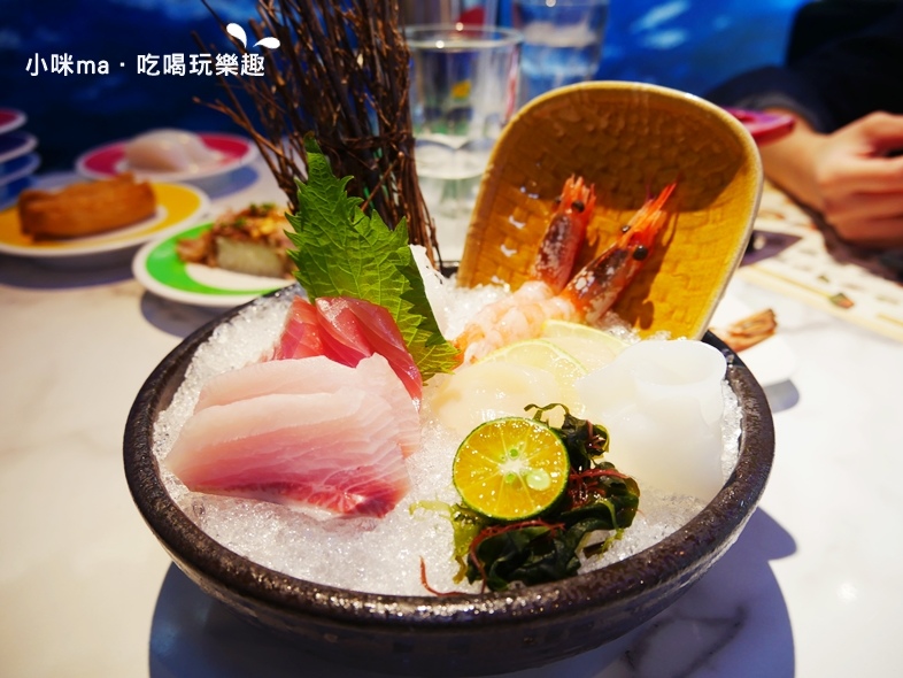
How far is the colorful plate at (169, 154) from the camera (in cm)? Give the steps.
Opposite edges: (83, 153), (253, 159)
Actual span ≈ 14.8 cm
Span in the image = √((253 - 83)² + (159 - 153)²) = 170 px
Focal length ≈ 730 px
Distance = focal length · actual span / span in the image = 730 · 14.8 / 170 = 63.6 cm
